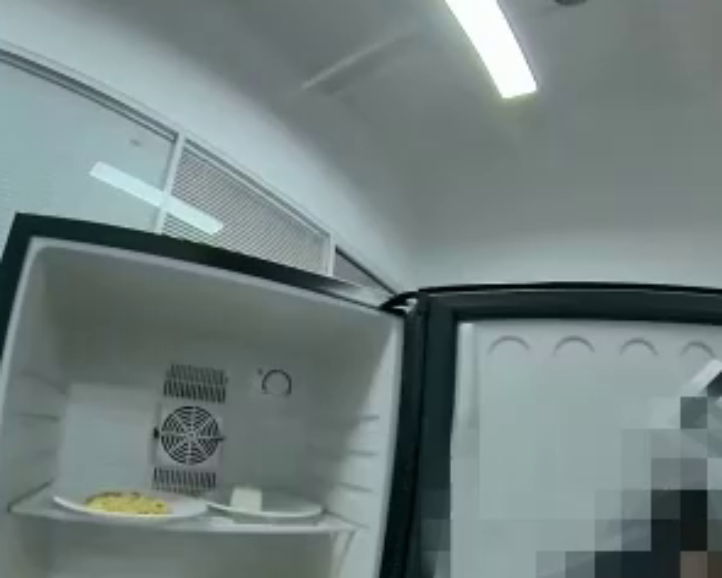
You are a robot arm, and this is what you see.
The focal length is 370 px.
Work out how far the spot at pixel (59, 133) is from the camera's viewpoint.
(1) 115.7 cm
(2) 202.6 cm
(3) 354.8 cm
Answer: 1
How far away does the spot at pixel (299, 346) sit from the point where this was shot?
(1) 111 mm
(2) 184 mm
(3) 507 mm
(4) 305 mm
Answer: 3
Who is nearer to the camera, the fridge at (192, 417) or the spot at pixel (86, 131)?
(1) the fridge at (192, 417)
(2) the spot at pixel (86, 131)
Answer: 1
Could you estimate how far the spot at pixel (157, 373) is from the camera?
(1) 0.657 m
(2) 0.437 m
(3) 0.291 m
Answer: 2
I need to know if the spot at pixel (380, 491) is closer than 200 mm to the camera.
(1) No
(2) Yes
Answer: 1
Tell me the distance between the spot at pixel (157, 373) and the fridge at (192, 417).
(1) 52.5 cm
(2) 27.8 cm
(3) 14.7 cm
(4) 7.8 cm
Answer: 4
